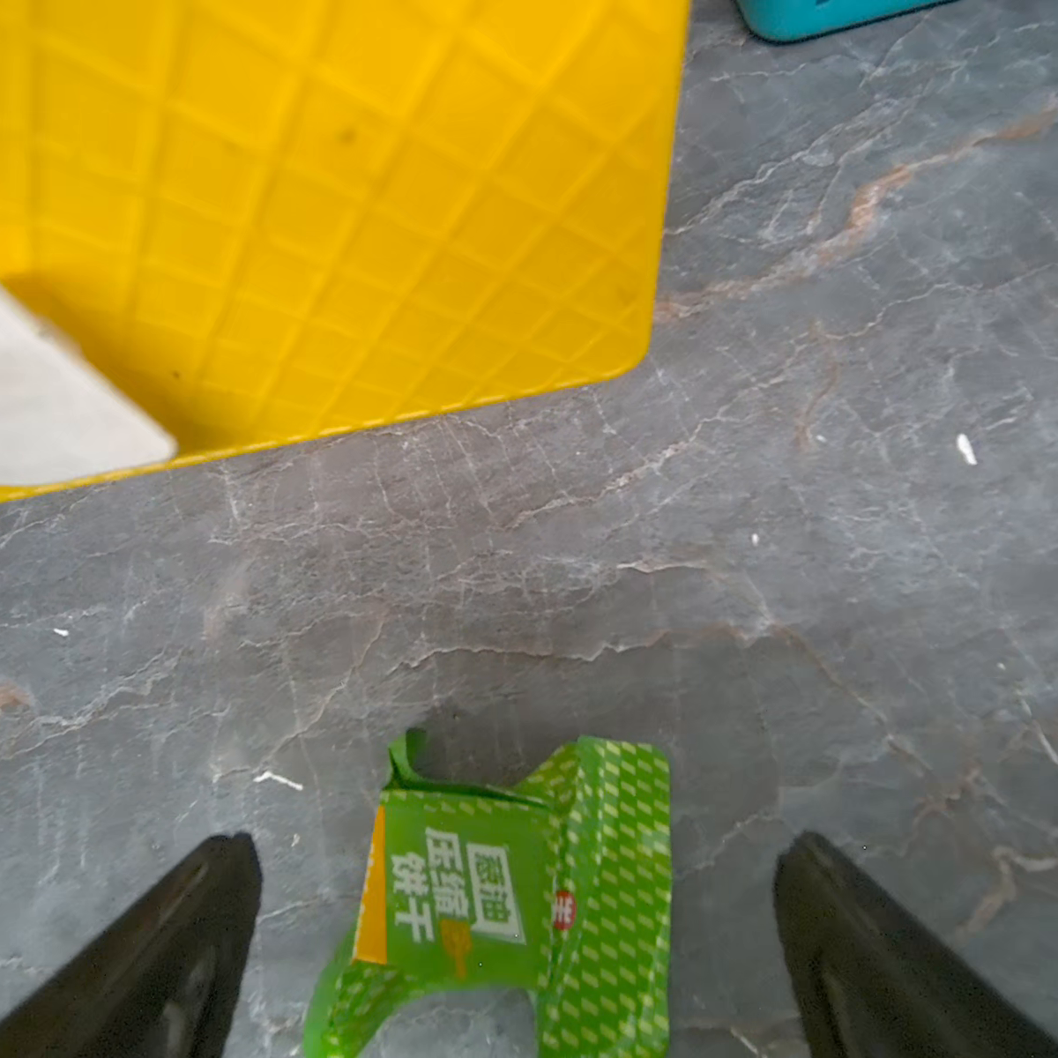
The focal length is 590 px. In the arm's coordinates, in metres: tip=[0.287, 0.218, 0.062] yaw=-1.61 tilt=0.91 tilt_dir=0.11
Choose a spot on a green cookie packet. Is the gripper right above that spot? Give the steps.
Green cookie packet: pixel (517, 890)
Where the gripper would land: (549, 854)
Gap right in the image: about -0.007 m
Gap up in the image: about -0.006 m
Image right, in the arm's axes = (cos(yaw), sin(yaw)) = (cos(-1.61), sin(-1.61)) = (-0.039, -0.999)
Image up, in the arm's axes = (-sin(yaw), cos(yaw)) = (0.999, -0.039)
Move = gap right * image right + gap up * image up = -0.007 * (-0.039, -0.999) + (-0.006) * (0.999, -0.039) = (-0.006, 0.007) m
Goal = tip + move = (0.287, 0.218) + (-0.006, 0.007) = (0.281, 0.225) m
Length of the move = sqrt((-0.006)^2 + 0.007^2) = 0.009 m
Lined up (within 0.02 m)? 0.009 < 0.02, so yes
